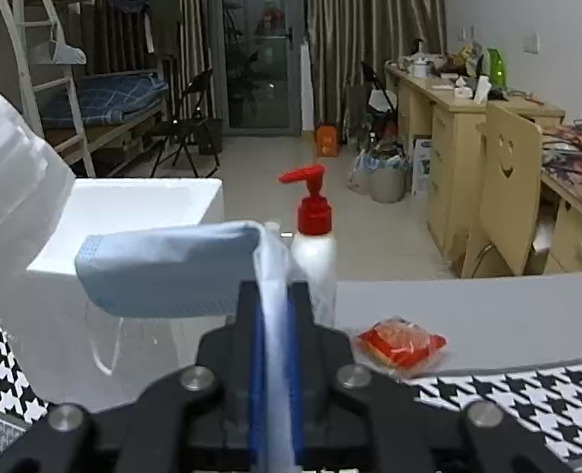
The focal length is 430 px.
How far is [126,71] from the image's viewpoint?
358.6 cm

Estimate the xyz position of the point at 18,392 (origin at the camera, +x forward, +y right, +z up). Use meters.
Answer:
(0.353, -0.272, -0.169)

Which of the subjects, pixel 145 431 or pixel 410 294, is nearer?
pixel 145 431

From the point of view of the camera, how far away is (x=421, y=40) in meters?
3.17

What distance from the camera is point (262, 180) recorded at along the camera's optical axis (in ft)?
9.85

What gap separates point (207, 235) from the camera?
0.449ft

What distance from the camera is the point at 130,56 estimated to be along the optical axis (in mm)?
3544

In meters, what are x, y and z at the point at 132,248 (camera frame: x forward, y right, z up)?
(0.146, -0.056, -0.005)

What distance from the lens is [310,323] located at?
0.341 feet

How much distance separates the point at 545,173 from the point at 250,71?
132.42 inches

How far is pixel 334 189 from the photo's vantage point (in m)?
2.82

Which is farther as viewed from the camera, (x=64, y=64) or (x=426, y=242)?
(x=426, y=242)

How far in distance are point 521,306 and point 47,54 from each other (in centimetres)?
216.6

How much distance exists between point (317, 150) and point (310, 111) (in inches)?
23.12

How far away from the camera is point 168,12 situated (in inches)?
123.80

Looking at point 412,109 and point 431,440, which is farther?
point 412,109

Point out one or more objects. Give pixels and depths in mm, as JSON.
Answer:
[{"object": "houndstooth cloth", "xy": [551, 392], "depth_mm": 343}, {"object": "blue face mask", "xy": [167, 273], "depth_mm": 145}, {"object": "pump bottle", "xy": [314, 238], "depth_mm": 340}]

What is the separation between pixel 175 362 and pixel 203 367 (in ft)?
0.74
